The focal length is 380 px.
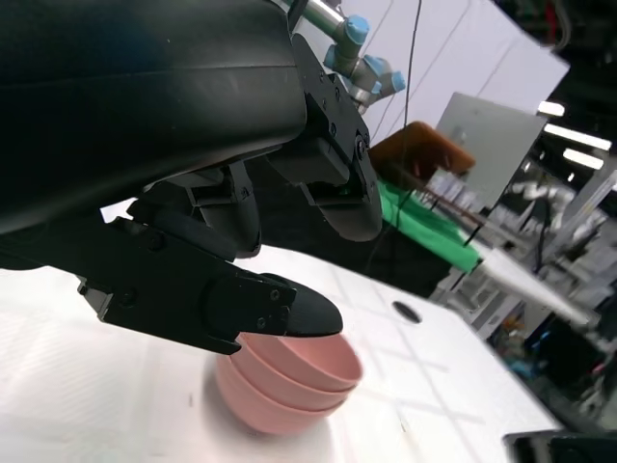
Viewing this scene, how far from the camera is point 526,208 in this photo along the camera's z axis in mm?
3025

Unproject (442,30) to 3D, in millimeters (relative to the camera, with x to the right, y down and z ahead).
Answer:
(599, -935, 1760)

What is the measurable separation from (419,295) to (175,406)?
92.4 cm

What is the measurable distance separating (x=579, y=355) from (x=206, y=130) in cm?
301.9

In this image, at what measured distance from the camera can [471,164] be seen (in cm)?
113.3

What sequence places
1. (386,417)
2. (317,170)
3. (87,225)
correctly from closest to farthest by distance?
(87,225), (317,170), (386,417)

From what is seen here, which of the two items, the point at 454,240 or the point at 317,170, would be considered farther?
the point at 454,240

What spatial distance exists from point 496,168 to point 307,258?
1112 mm

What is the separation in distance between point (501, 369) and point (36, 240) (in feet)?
2.467

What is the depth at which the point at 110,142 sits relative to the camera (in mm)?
59

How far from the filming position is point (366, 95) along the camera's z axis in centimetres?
128.3

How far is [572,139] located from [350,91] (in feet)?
9.773

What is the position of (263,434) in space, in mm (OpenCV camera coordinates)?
(-40, 161, 301)

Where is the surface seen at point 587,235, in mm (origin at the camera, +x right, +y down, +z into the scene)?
(2176, 34, 3009)

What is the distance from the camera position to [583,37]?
2.704 metres

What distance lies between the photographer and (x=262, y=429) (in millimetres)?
279

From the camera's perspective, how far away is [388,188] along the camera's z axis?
1136 millimetres

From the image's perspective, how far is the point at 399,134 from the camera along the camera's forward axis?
1140 mm

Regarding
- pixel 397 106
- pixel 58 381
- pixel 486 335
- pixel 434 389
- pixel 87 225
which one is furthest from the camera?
pixel 397 106

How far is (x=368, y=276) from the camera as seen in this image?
101.5cm

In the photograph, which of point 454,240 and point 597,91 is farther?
point 597,91

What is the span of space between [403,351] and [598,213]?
10.505 feet
